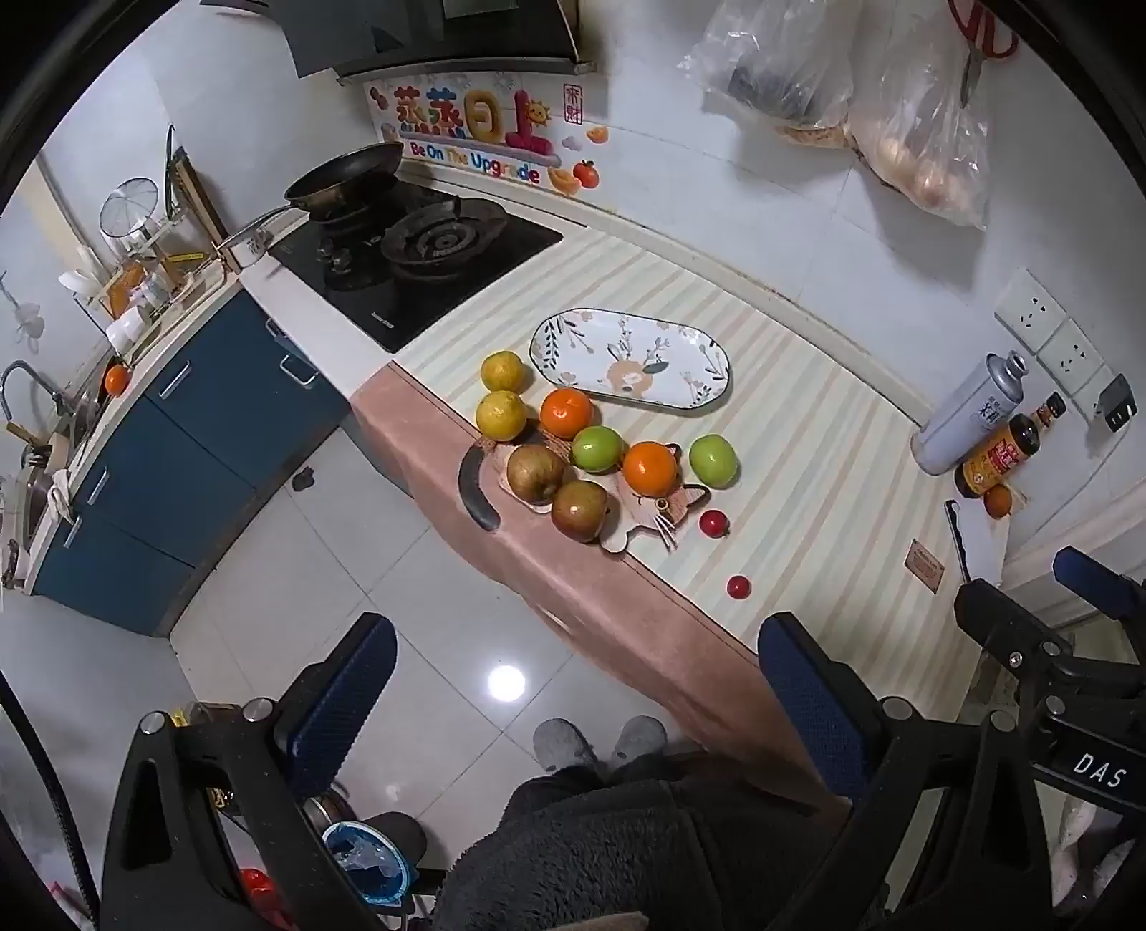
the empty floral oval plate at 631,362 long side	28.8 cm
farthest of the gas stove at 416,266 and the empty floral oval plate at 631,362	the gas stove
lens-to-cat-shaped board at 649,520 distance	50.8 cm
